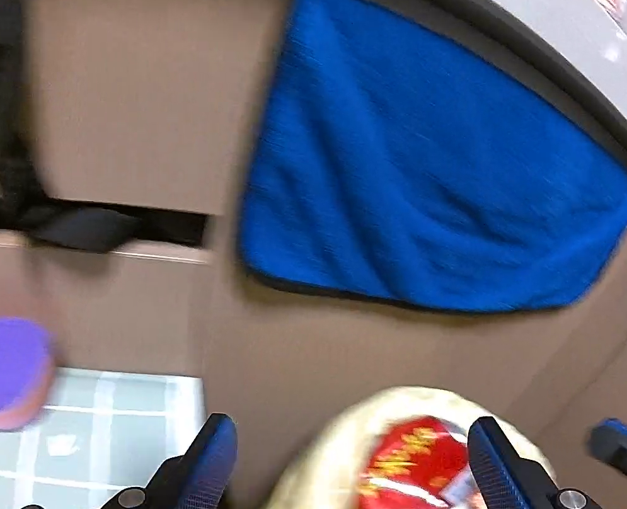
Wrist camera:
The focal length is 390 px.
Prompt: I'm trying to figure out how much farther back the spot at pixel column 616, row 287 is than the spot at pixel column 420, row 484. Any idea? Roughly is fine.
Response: My estimate is 4 inches.

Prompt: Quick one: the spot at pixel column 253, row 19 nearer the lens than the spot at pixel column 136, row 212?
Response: yes

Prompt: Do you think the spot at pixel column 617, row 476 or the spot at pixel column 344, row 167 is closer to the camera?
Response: That's the spot at pixel column 344, row 167.

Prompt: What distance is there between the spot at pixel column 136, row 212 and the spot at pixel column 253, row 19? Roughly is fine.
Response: That's roughly 5 inches.

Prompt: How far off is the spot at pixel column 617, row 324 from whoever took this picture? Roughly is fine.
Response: Somewhere near 13 inches.

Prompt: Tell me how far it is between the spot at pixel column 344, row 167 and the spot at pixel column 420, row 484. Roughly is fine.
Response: Estimated: 9 inches.

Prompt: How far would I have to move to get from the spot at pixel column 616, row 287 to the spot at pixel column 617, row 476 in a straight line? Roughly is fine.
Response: It's about 9 inches.

